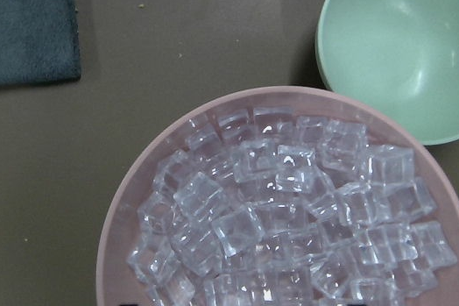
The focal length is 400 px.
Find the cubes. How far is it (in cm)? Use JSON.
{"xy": [275, 218], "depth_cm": 25.6}
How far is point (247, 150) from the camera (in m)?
0.251
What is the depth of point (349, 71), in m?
0.313
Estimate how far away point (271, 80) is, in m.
0.317
